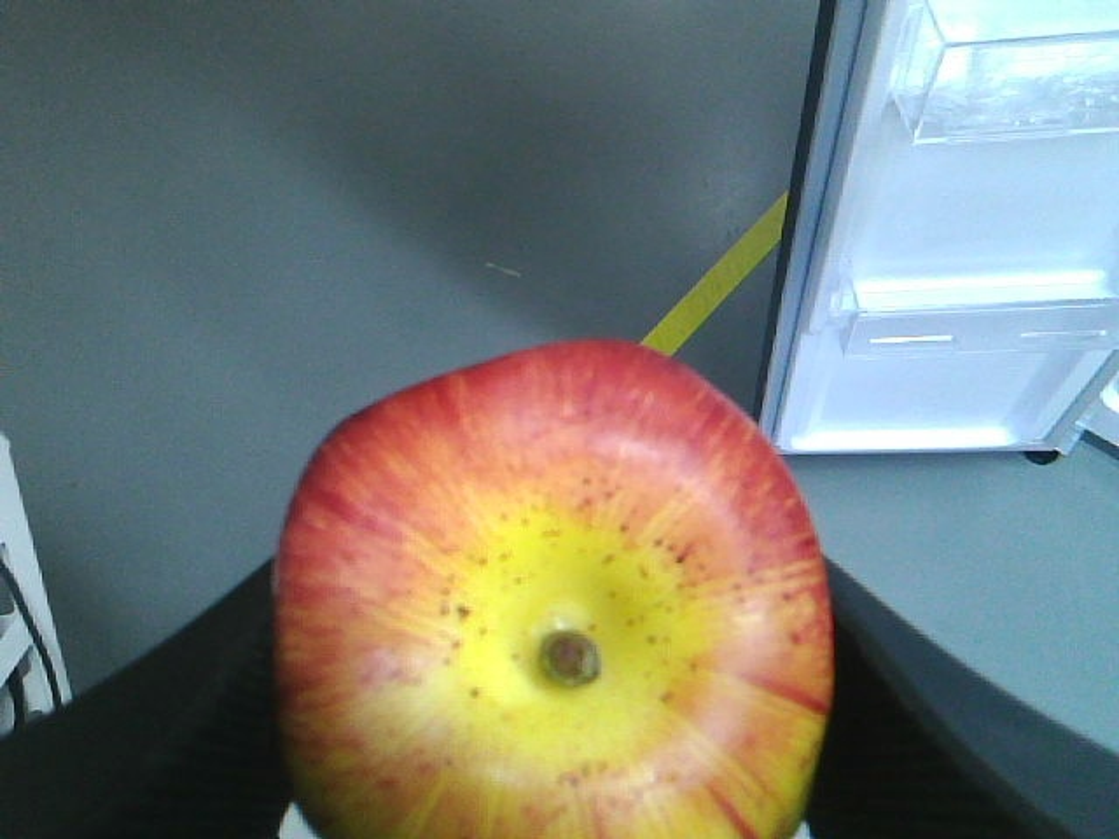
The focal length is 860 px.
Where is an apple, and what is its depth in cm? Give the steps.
Pixel: (553, 612)
Opposite edges: (275, 589), (826, 589)
Apparent size = 826 - 275 = 551 px
Physical size ≈ 6.1 cm
Depth = focal length * physical size / apparent size = 860 * 6.1 / 551 = 9.5 cm
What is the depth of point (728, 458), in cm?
10.1
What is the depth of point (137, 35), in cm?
201.4
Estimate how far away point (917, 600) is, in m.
1.105
